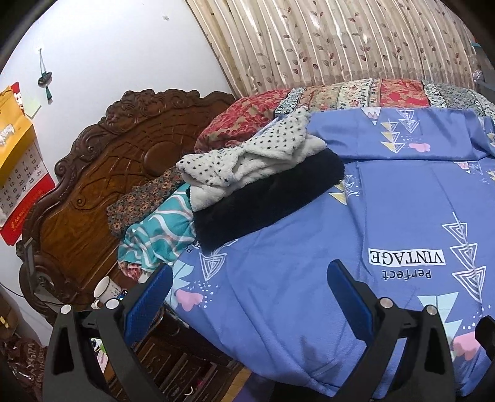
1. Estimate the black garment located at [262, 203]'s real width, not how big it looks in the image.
Around 11.7 cm.
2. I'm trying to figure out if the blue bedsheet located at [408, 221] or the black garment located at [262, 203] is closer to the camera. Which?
The blue bedsheet.
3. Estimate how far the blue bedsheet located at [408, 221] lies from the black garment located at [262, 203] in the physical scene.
Around 36.0 cm.
